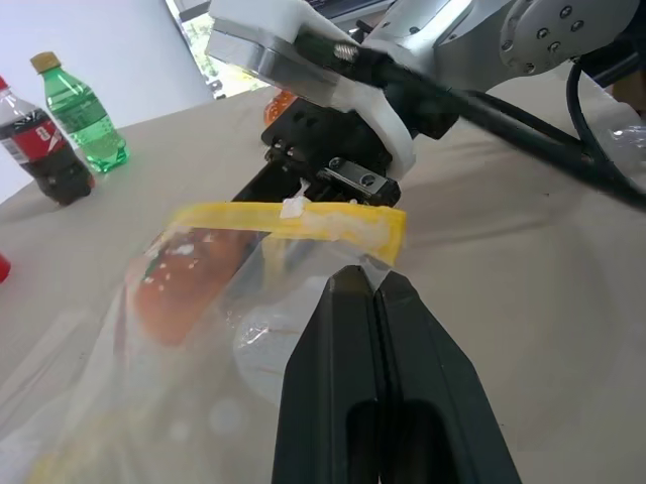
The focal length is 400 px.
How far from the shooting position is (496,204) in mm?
234

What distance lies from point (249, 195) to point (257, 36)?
0.082 meters

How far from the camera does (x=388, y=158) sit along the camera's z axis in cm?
19.2

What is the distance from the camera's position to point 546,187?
0.232 meters

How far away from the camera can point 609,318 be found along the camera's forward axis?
0.161 metres

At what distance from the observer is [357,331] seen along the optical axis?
0.069 metres

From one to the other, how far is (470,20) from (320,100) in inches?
3.43

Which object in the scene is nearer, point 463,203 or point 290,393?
point 290,393

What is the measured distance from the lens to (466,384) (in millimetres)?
62

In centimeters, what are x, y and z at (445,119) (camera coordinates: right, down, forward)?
(6.1, -6.3, 20.0)

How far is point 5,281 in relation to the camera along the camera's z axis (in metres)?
0.383

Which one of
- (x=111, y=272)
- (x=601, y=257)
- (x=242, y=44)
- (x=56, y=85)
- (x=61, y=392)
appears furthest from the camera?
(x=56, y=85)

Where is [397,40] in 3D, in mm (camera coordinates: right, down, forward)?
(35, -98, 191)

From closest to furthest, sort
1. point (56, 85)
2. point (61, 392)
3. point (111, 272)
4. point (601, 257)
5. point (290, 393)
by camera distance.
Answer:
point (290, 393), point (601, 257), point (61, 392), point (111, 272), point (56, 85)

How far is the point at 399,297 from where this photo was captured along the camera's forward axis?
7.7 cm

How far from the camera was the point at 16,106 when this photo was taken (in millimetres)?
442

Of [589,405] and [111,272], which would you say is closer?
[589,405]

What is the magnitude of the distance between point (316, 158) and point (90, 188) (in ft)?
1.477

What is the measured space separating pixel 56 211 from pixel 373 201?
1.604ft

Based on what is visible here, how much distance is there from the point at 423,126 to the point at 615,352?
0.424 ft

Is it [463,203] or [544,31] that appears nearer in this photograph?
[544,31]

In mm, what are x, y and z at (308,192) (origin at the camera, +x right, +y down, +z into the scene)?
(-8, -26, 198)

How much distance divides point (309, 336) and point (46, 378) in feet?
0.844
